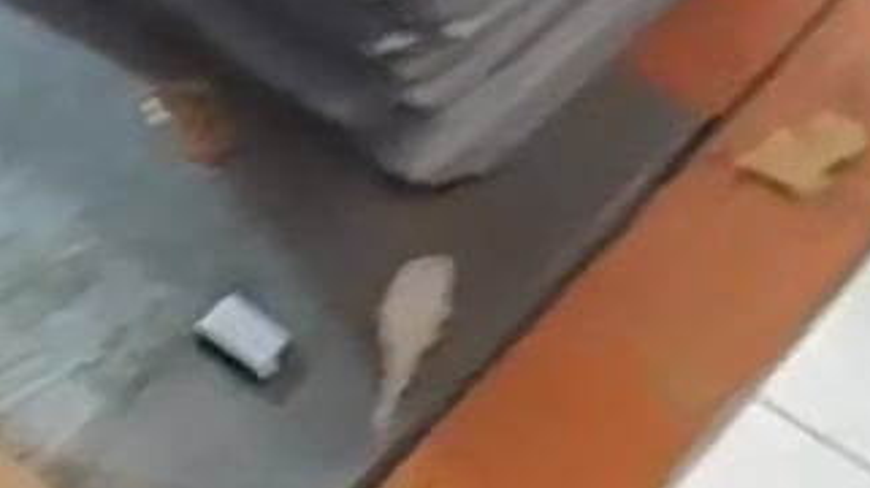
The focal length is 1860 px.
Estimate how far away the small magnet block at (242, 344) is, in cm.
44.8
